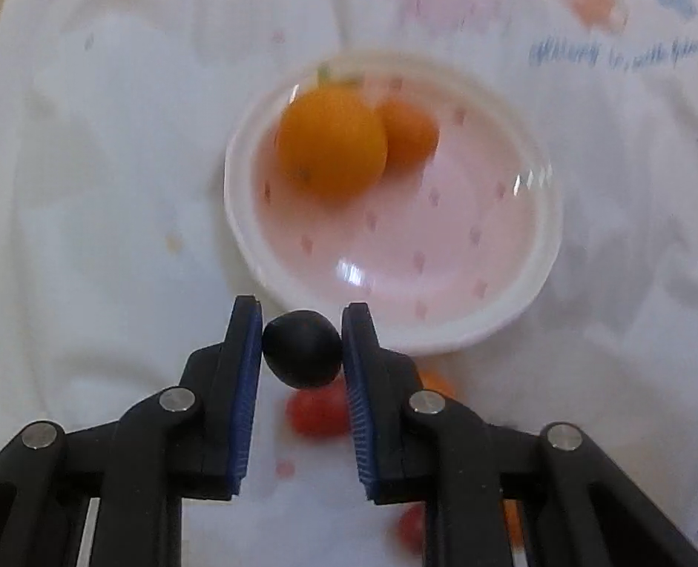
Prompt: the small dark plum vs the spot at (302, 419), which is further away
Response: The spot at (302, 419)

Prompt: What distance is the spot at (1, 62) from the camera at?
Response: Around 24.1 centimetres

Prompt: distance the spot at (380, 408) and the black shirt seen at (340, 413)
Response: There isn't a black shirt in this view.

